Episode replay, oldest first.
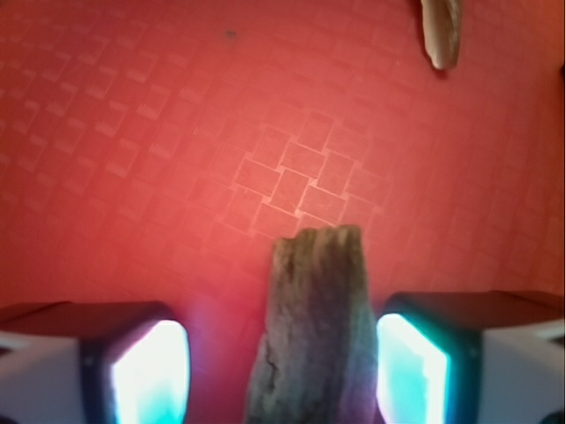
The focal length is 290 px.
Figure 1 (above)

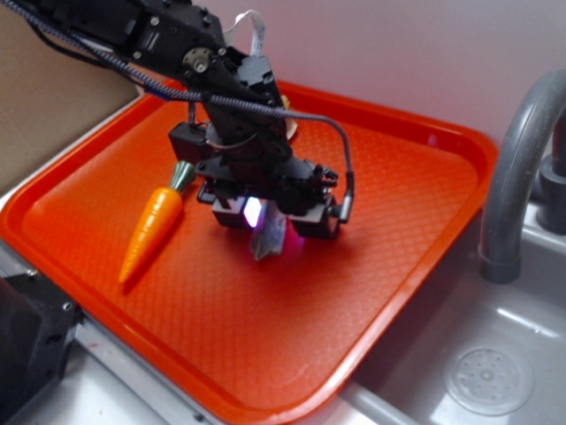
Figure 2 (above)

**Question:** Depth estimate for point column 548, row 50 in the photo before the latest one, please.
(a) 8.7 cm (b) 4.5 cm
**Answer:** a

